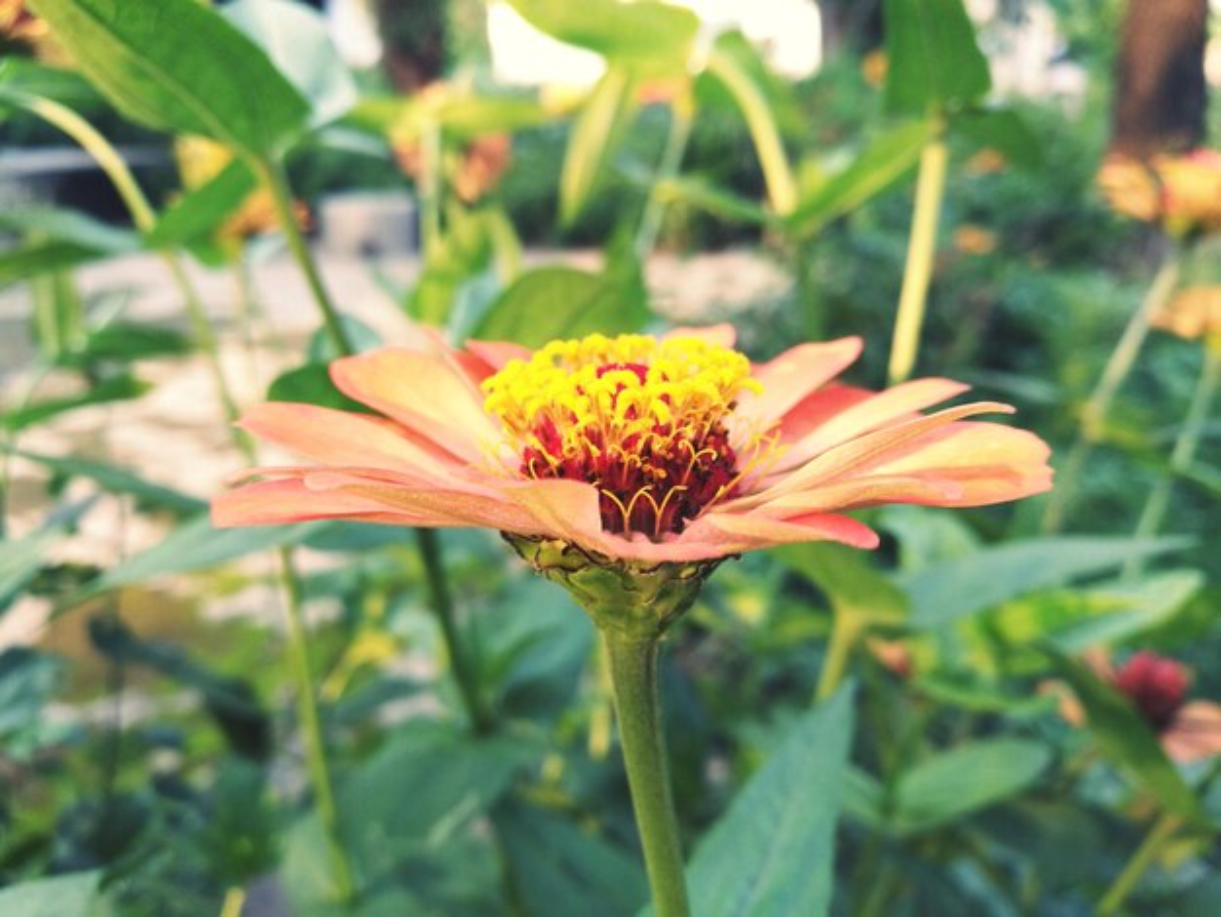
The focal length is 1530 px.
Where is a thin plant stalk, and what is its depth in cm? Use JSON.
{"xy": [227, 402], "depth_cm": 20.5}
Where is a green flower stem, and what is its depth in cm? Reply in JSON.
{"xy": [315, 728], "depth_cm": 19.2}
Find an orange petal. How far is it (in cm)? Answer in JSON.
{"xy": [872, 451], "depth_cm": 12.0}
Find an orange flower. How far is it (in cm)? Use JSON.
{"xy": [629, 449], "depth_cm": 13.8}
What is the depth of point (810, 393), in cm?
14.5
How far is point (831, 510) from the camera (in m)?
0.118
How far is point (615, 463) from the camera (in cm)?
13.8
